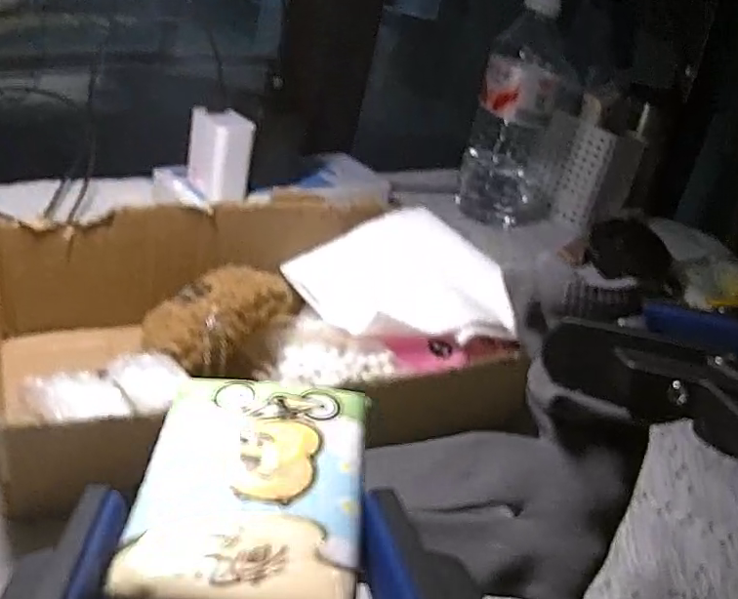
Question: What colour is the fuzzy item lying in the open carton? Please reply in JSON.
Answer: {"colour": "brown"}

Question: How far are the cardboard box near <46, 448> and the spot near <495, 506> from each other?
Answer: 5.2 in

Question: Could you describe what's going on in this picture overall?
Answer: A gripper with blue and black jaws is in the foreground around a colourful packet, in front of an open carton holding a mix of soft and packaged items. Behind the carton is a cluttered surface with a large clear bottle and other odds and ends, against a dark background. Grey fabric and a second black mechanical part are visible on the right.

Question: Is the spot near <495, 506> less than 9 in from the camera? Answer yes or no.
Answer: Yes

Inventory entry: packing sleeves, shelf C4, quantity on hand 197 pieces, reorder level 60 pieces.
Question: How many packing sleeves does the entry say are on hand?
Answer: The entry lists 197 pieces on hand.

